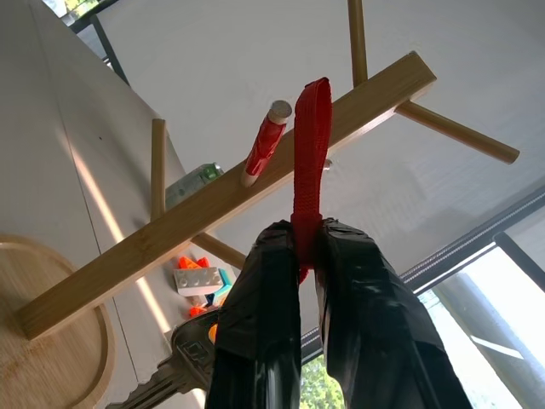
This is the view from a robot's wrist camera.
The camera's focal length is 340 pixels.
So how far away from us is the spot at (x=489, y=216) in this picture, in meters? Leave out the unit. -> 0.851
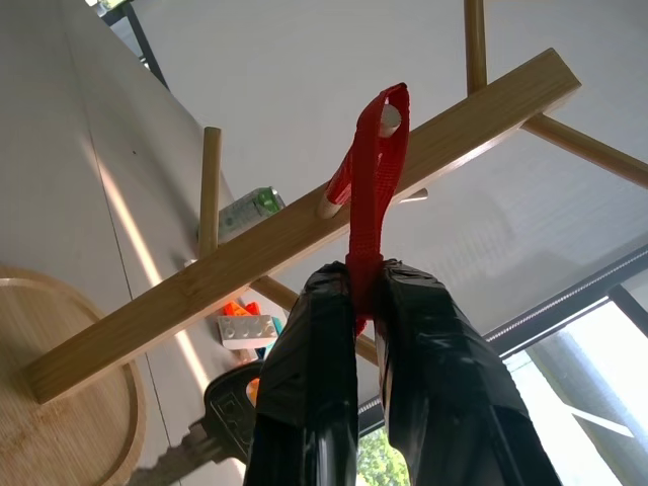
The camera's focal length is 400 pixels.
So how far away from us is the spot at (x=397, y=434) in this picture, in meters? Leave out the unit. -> 0.069
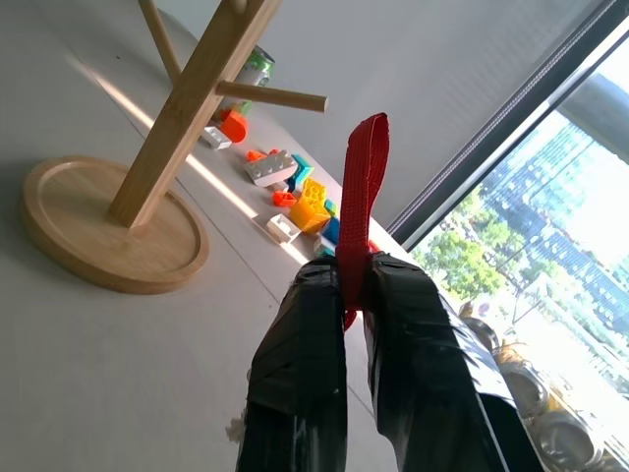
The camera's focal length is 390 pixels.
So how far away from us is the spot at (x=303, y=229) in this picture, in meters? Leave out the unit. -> 0.472
